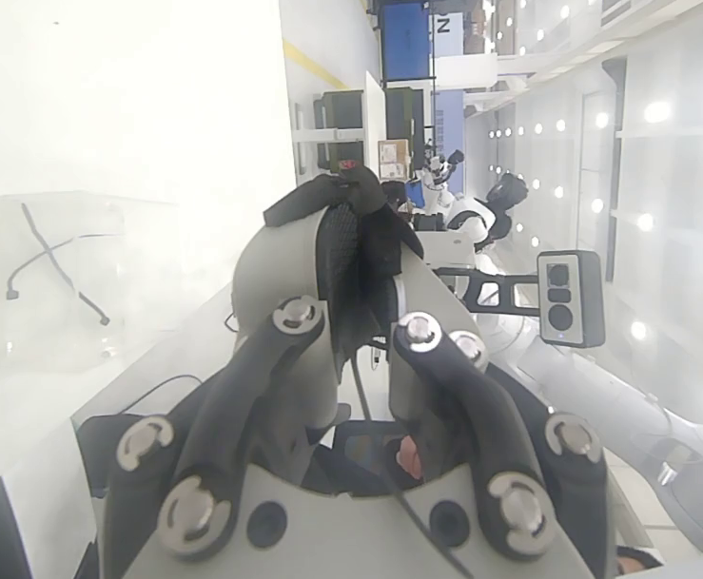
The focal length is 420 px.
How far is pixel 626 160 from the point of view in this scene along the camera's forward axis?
17.704ft

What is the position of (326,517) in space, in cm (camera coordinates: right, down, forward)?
(-0.3, 3.2, 6.8)

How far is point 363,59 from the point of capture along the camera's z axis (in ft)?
16.20

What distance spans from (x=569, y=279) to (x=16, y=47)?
14.20 inches

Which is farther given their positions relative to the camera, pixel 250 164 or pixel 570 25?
pixel 570 25

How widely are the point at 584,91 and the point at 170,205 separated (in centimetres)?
728.7

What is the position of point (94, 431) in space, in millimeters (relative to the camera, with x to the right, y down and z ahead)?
(-610, 322, 1113)

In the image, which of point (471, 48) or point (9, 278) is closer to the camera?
point (9, 278)

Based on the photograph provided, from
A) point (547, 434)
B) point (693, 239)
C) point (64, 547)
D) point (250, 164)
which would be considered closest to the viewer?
point (547, 434)

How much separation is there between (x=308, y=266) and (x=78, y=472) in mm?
789

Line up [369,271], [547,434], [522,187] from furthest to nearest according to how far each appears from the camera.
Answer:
[522,187]
[369,271]
[547,434]

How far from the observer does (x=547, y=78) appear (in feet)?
20.10

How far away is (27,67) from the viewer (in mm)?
226

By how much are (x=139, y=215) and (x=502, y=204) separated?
2405 millimetres

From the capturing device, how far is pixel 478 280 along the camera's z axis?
0.36 metres

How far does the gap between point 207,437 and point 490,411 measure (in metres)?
0.05

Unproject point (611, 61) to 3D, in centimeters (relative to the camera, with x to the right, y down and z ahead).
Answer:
(378.7, -333.0, 554.7)

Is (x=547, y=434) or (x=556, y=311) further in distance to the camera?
(x=556, y=311)

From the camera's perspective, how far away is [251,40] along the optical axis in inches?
19.77

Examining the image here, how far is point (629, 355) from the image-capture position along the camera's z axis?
17.839 ft

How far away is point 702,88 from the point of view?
4462 millimetres

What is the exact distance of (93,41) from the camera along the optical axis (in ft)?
0.88

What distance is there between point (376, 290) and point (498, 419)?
0.167 ft
